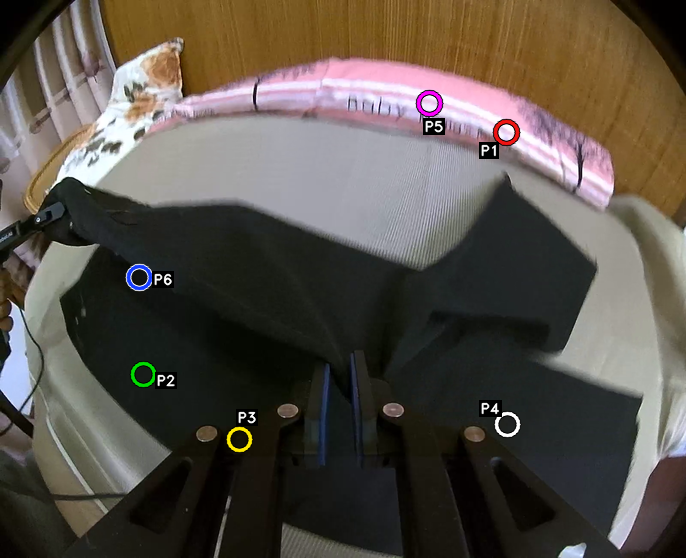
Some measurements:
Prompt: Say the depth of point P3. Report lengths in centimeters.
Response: Somewhere near 6.6cm.

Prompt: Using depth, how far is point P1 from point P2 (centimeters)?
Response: 53.7cm or so.

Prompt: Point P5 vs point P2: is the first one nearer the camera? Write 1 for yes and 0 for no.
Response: 0

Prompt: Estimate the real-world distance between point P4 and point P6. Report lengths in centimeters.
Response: Around 36.5cm.

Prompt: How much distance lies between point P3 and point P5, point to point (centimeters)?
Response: 43.5cm or so.

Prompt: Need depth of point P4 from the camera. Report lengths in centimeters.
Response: Depth: 16.2cm.

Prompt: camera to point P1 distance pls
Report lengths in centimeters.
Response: Estimated at 28.8cm.

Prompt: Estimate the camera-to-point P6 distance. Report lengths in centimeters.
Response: 21.3cm.

